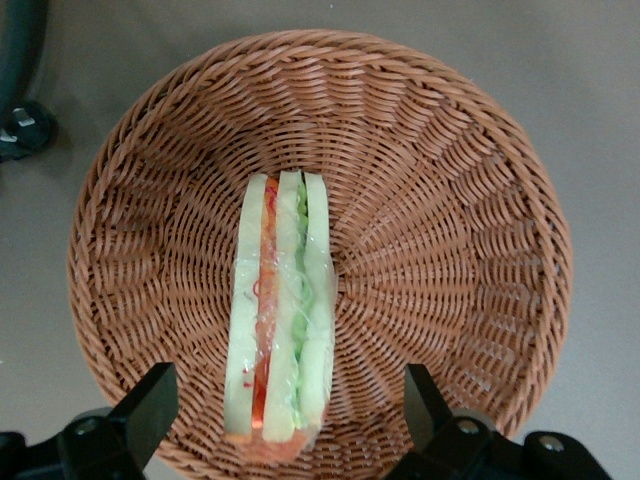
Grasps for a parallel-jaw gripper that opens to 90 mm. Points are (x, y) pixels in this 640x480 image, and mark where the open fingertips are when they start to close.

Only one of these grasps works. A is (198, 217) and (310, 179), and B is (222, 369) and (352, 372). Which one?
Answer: B

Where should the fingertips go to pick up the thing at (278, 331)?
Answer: [[211, 372], [362, 355]]

